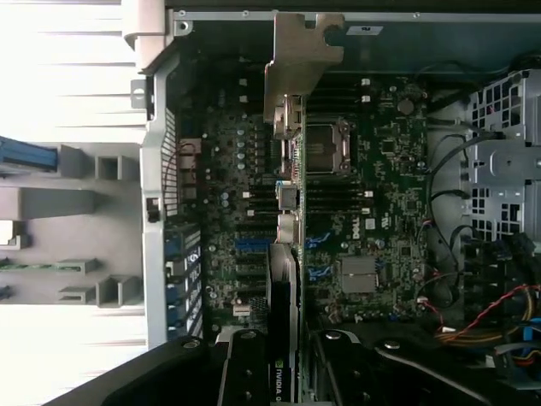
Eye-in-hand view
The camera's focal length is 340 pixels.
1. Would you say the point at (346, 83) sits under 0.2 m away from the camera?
no
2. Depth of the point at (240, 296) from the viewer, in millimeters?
Approximately 416 mm.
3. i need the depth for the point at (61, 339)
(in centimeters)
The depth is 43.0 cm.
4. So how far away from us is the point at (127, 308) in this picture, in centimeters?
Somewhere near 43.3 cm.
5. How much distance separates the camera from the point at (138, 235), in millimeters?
The point at (138, 235) sits about 430 mm away.
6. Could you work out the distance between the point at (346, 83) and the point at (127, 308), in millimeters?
My estimate is 400 mm.
